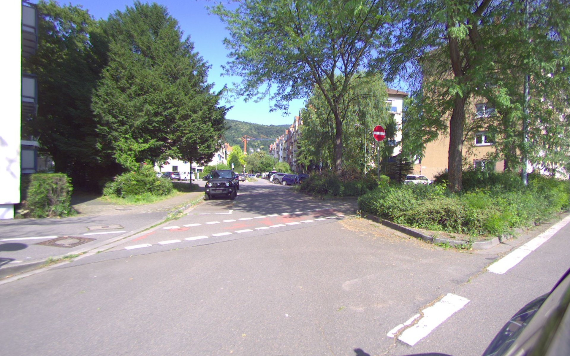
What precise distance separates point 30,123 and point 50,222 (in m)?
18.2

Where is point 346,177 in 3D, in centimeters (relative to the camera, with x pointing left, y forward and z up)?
(-414, 1858, -17)

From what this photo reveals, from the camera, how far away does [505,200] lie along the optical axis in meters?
8.76

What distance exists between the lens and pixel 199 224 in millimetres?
8395

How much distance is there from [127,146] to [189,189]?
7.09 m

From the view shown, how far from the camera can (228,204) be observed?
13615mm

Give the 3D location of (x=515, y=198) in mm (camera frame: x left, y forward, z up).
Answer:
(-7248, 9110, -706)

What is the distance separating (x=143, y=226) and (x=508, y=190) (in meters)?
11.9

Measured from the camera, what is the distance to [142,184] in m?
14.6

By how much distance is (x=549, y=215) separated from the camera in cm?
931

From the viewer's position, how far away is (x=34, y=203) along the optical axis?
805cm

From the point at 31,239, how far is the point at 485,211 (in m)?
10.1

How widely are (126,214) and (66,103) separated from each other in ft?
37.1

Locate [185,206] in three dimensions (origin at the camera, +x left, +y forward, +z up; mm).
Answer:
(4003, 12272, -1260)

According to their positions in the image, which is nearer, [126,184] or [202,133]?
[126,184]

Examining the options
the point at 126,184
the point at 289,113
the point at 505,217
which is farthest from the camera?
the point at 126,184

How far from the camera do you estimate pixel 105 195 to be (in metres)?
15.4

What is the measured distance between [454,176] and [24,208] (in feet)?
45.2

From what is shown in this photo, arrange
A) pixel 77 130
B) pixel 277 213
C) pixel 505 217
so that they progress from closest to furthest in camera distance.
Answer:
pixel 505 217, pixel 277 213, pixel 77 130

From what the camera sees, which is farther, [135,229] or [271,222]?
[271,222]

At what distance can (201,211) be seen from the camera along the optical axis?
1123 cm

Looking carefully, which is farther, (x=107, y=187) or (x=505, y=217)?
(x=107, y=187)

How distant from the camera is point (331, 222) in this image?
28.6 ft
